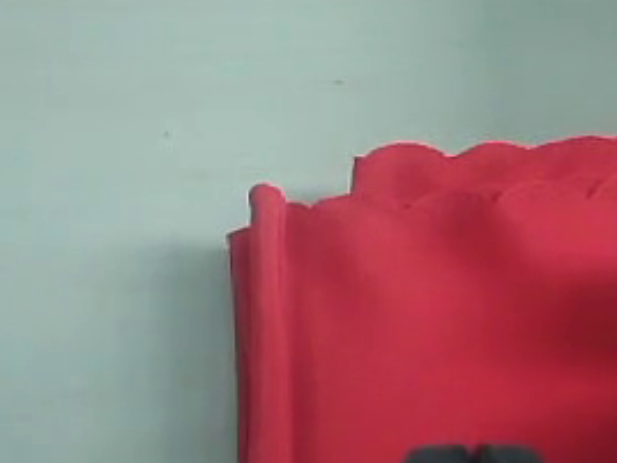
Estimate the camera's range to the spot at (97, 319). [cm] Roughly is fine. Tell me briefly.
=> The camera is separated from the spot at (97, 319) by 43 centimeters.
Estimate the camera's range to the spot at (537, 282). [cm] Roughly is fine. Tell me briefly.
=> The camera is separated from the spot at (537, 282) by 41 centimeters.
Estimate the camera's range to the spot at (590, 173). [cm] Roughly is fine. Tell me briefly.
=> The camera is separated from the spot at (590, 173) by 46 centimeters.
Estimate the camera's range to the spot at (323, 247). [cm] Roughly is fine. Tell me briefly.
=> The camera is separated from the spot at (323, 247) by 43 centimeters.
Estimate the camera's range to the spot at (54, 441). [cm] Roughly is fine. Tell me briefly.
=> The camera is separated from the spot at (54, 441) by 38 centimeters.
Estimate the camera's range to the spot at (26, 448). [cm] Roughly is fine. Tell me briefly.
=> The camera is separated from the spot at (26, 448) by 38 centimeters.
